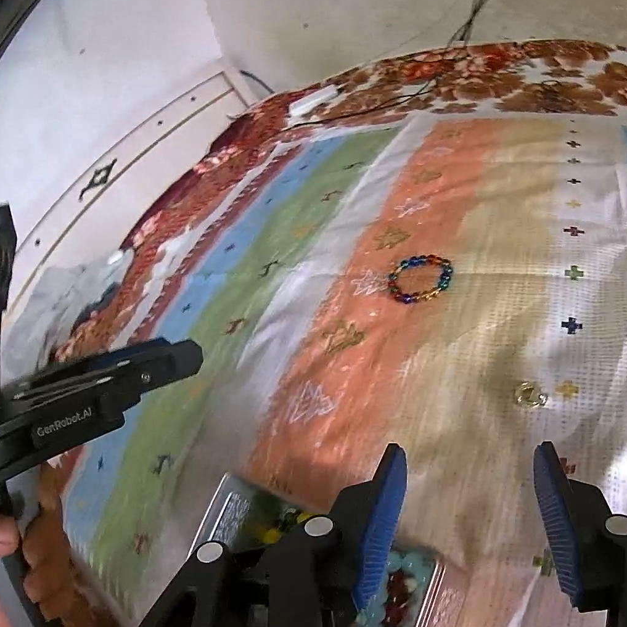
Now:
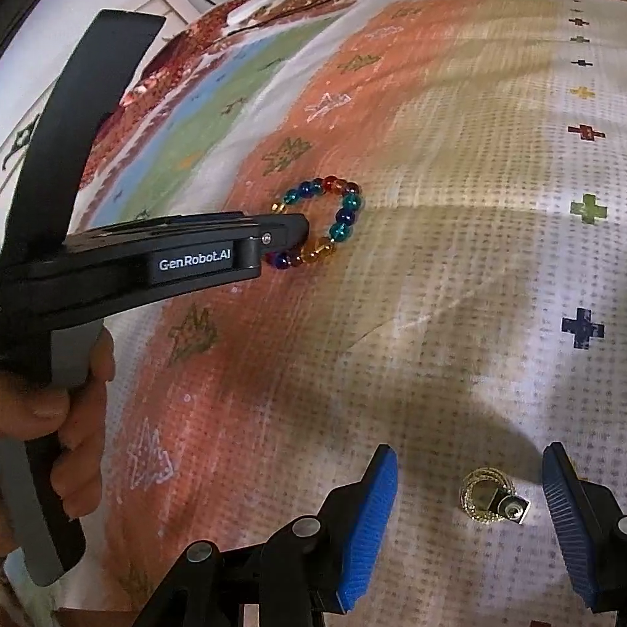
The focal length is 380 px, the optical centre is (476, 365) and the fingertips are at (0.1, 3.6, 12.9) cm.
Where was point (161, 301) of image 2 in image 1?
[310, 317]
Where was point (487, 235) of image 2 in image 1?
[523, 287]
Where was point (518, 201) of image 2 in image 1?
[537, 270]
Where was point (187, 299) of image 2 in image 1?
[334, 317]
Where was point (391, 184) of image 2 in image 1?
[468, 261]
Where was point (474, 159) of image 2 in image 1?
[513, 248]
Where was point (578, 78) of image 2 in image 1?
[571, 193]
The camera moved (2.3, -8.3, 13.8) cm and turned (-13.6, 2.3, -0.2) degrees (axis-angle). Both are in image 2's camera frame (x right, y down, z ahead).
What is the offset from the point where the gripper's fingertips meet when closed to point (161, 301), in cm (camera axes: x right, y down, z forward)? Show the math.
Same point in image 1: (310, 317)
Lens distortion: too large to triangulate
Estimated depth ≈ 17.1 cm
Right of the camera ≈ -19.3 cm
Down from the camera ≈ -3.9 cm
Offset = (right, down, depth) - fingertips = (-19.3, -3.9, 17.1) - (0.1, 3.6, 12.9) = (-19.4, -7.5, 4.2) cm
Would the fingertips close on that exact spot? no
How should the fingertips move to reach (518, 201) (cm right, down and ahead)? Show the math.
Same point in image 1: (537, 270)
Lens distortion: too large to triangulate
Estimated depth ≈ 16.0 cm
Right of the camera ≈ 1.9 cm
Down from the camera ≈ -7.4 cm
Offset = (right, down, depth) - fingertips = (1.9, -7.4, 16.0) - (0.1, 3.6, 12.9) = (1.8, -11.0, 3.1) cm
Would the fingertips close on that exact spot? no
